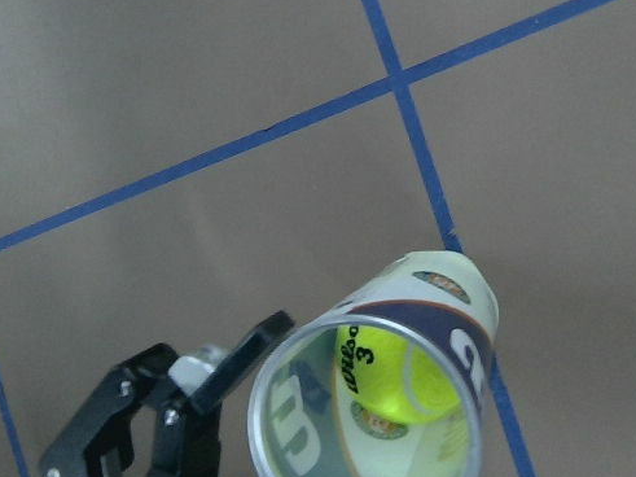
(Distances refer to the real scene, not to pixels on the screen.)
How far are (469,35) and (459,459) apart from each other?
25.9 centimetres

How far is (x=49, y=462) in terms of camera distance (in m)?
0.216

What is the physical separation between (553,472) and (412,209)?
184 mm

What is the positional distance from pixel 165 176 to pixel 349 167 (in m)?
0.142

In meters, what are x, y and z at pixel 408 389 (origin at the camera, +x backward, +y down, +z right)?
(-0.233, 0.058, 0.035)

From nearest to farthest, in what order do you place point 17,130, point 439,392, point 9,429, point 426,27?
point 439,392
point 426,27
point 17,130
point 9,429

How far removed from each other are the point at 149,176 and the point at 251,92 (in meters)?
0.103

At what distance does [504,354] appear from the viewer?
1.249 ft

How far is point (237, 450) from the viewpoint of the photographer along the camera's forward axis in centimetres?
44.6

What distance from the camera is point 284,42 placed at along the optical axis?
0.403 m

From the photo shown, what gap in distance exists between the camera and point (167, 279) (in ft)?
1.476

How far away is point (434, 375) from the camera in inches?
9.09

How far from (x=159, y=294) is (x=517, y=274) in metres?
0.256

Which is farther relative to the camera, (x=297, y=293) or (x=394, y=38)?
(x=297, y=293)

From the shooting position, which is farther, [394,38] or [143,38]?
[143,38]

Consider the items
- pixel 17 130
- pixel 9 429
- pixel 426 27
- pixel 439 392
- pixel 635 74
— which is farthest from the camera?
pixel 9 429

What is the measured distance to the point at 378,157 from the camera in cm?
39.2

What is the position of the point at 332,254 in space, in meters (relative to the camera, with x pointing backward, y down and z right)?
(-0.408, 0.011, 0.010)

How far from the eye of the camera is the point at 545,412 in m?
0.377

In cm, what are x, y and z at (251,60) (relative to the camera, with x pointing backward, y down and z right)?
(-41.1, -12.5, -4.6)

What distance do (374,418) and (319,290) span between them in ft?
0.593

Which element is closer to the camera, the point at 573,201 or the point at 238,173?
the point at 573,201

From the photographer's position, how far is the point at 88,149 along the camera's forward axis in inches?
18.09
